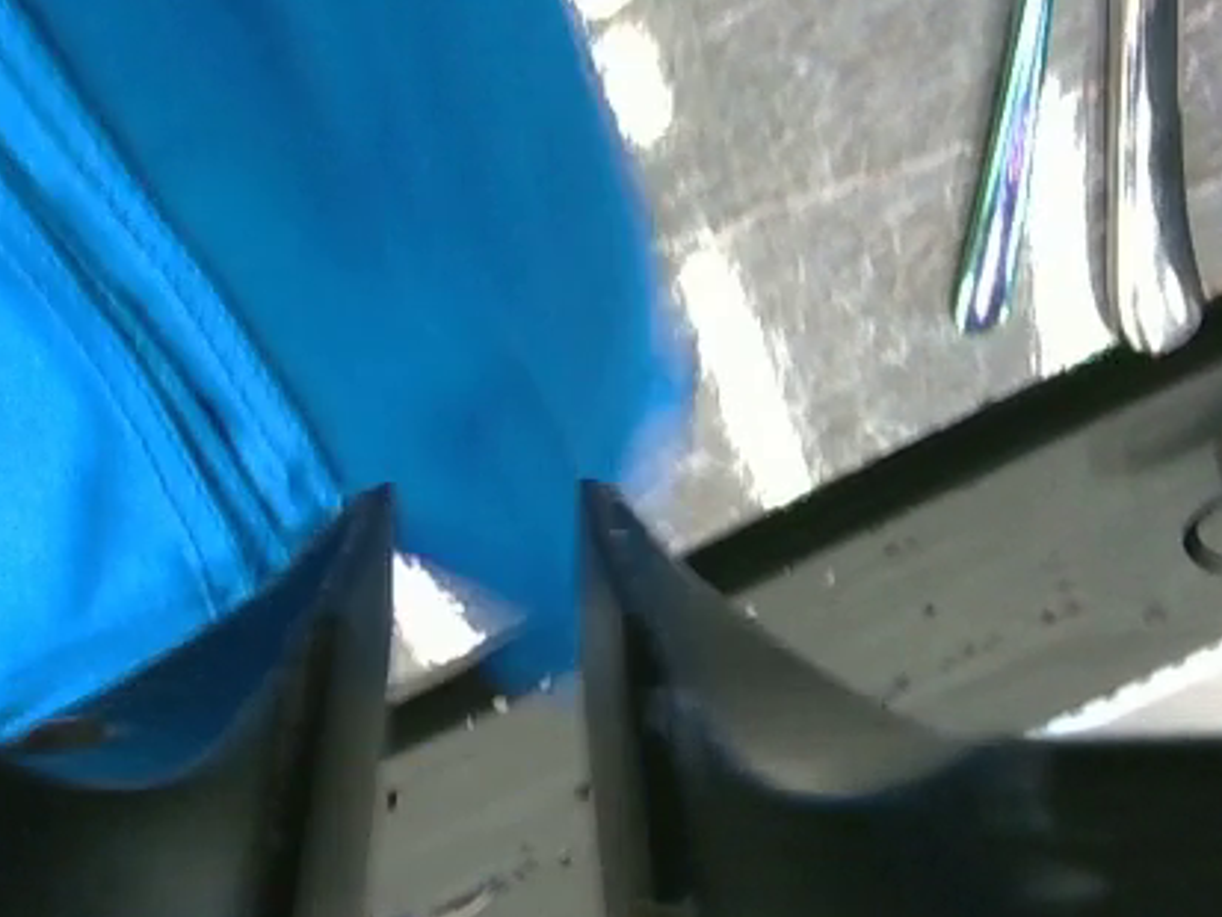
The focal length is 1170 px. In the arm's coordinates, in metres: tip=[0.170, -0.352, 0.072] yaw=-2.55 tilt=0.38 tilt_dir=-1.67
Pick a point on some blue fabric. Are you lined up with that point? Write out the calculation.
Blue fabric: pixel (81, 170)
Spot straight below the gripper: (400, 293)
Offset right in the picture ≈ -0.046 m
Offset up in the picture ≈ 0.028 m
Picture right, in the arm's axes = (cos(yaw), sin(yaw)) = (cos(-2.55), sin(-2.55)) = (-0.830, -0.558)
Picture up, in the arm's axes = (-sin(yaw), cos(yaw)) = (0.558, -0.830)
Move = offset right × picture right + offset up × picture up = -0.046 × (-0.830, -0.558) + 0.028 × (0.558, -0.830) = (0.054, 0.002) m
New position = tip + move = (0.170, -0.352) + (0.054, 0.002) = (0.224, -0.350) m
Length of the move = √(0.054² + 0.002²) = 0.054 m
Lined up (within 0.02 m)? 0.054 ≥ 0.02, so no
